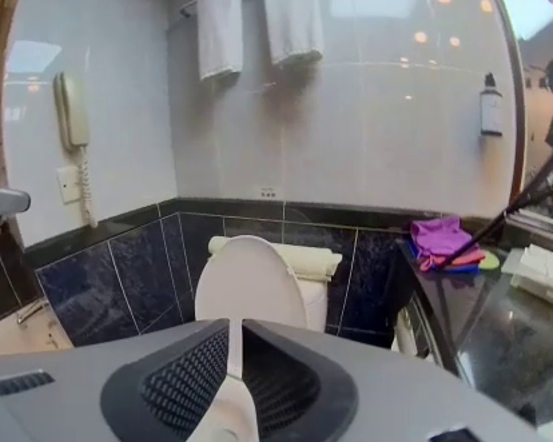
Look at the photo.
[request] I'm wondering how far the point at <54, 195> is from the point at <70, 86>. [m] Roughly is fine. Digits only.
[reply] 0.28
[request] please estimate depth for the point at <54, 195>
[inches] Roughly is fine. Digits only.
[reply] 13
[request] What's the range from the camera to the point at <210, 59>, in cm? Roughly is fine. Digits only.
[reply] 47
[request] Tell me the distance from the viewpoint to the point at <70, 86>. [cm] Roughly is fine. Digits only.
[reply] 27
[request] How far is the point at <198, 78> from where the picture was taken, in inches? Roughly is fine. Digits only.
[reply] 23
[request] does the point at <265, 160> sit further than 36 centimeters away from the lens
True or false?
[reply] True.
